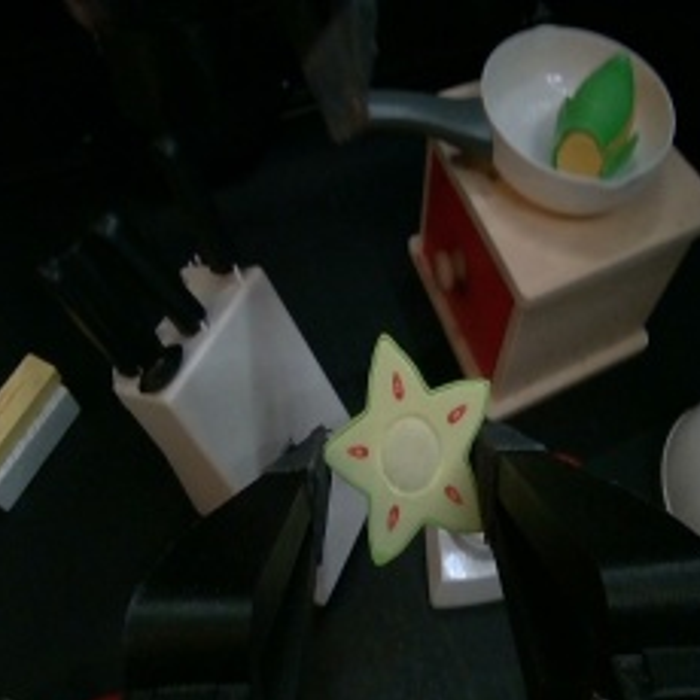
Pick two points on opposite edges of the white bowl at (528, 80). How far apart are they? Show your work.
Real span ≈ 14.3 cm
Opposite edges: (502, 47), (641, 186)
Span in the image = √((641 - 502)² + (186 - 47)²) = 197 px
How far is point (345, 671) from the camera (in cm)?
28.0
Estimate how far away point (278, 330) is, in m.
0.311
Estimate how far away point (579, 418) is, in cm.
39.0
